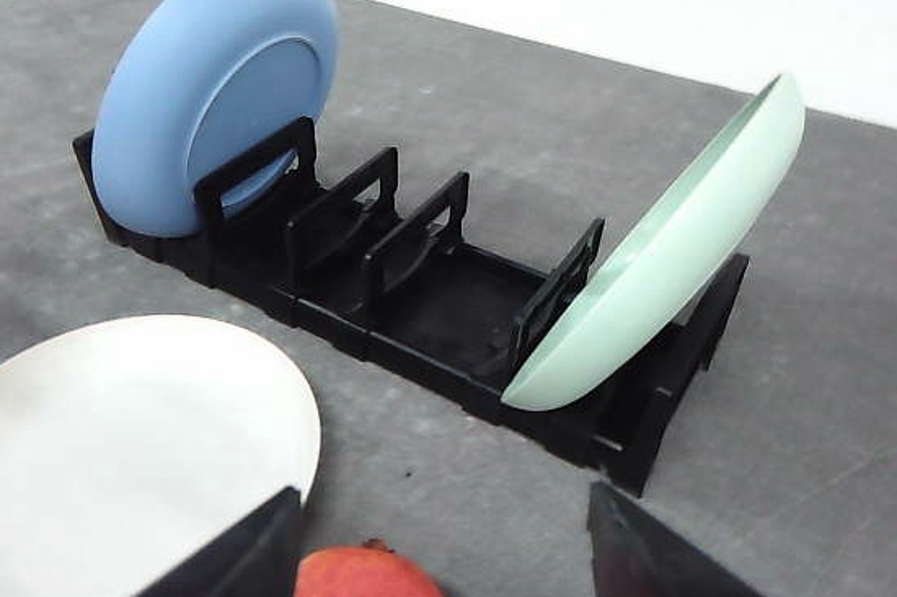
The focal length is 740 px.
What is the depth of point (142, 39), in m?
0.368
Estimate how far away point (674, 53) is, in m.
0.706
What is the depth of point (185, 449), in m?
0.394
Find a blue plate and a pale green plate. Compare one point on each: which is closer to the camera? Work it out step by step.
Blue plate: pixel (232, 57), depth ≈ 39.1 cm
Pale green plate: pixel (711, 204), depth ≈ 26.4 cm
Compare the depths: 26.4 < 39.1
Closer: pale green plate
